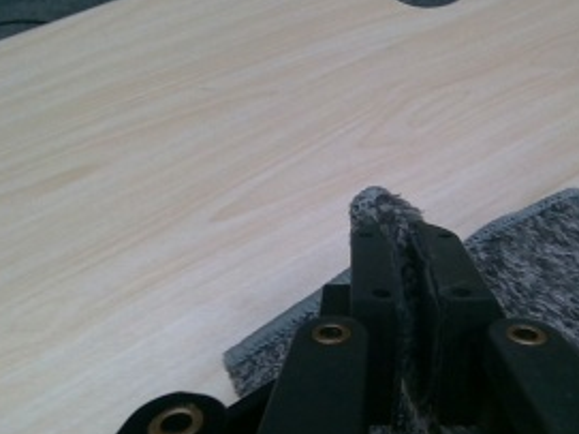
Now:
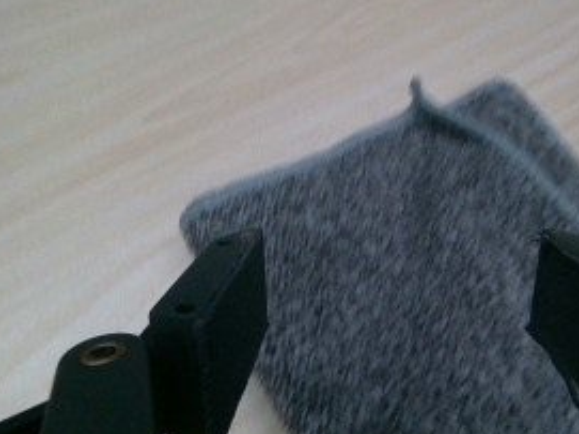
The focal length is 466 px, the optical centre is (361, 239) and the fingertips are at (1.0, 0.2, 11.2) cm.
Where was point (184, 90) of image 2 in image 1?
[253, 187]
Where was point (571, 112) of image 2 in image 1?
out of view
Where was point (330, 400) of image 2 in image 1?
out of view
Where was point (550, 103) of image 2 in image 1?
out of view
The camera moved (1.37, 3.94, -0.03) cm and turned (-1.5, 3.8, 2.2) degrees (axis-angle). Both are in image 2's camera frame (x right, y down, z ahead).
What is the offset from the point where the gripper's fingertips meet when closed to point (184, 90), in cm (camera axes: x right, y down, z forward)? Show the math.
Match in image 1: (253, 187)
Lens distortion: small
Without the rotation = (253, 187) rotated by (1.5, -3.8, -2.2) degrees = (217, 178)
Parallax in y = 178 - 90 = 88 px
Pixels from centre = 178 - 239 = -61 px
Depth = (focal length * move down - pixels from centre * move ahead) / parallax = (466 * 3.94 - (-61) * (-0.03)) / 88 = (1836.04 - 1.83) / 88 = 1834.21 / 88 = 20.8 cm
Right of the camera = (x - centre x) * depth / focal length = (184 - 361) * 20.8 / 466 = -7.9 cm
Down from the camera = (y - centre y) * depth / focal length = (90 - 239) * 20.8 / 466 = -6.7 cm
From the fingertips = (right, down, depth) - fingertips = (-7.9, -6.7, 20.8) - (1.0, 0.2, 11.2) = (-8.9, -6.9, 9.6) cm
If I closed now, would that point be between the fingertips? no
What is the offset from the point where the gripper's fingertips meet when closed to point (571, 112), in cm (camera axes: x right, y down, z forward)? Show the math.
Match in image 1: out of view, so can't triangulate
Estimated depth: about 19.8 cm
Right of the camera = (x - centre x) * depth / focal length = (571 - 361) * 19.8 / 466 = 8.9 cm
Down from the camera = (y - centre y) * depth / focal length = (112 - 239) * 19.8 / 466 = -5.4 cm
From the fingertips = (right, down, depth) - fingertips = (8.9, -5.4, 19.8) - (1.0, 0.2, 11.2) = (7.9, -5.6, 8.6) cm
If I closed now, would that point be between the fingertips? no
